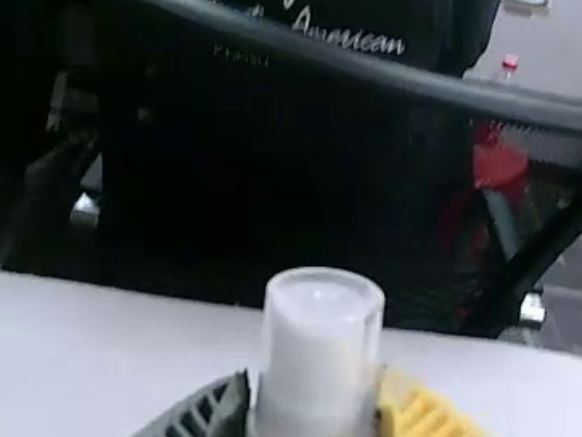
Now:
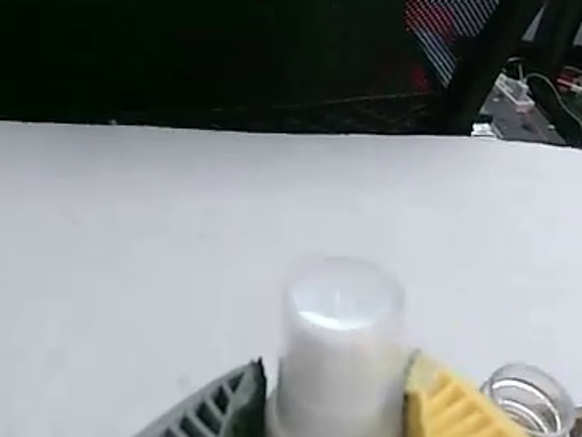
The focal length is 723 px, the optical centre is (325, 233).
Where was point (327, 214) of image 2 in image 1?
hidden
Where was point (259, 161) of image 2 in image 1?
hidden
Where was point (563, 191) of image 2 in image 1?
[579, 405]
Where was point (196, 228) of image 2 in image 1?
hidden
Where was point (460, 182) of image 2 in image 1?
[494, 386]
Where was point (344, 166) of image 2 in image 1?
[401, 361]
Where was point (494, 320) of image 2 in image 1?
out of view
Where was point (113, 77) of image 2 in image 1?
[225, 238]
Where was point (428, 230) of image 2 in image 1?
hidden
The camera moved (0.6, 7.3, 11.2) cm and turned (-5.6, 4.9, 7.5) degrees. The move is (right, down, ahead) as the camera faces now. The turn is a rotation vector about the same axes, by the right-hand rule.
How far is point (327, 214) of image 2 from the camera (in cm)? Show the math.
Same point in image 1: hidden, so can't triangulate
Depth by eye ≈ 37.0 cm
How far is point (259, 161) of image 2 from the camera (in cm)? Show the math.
Same point in image 1: hidden, so can't triangulate
Depth by eye ≈ 39.5 cm
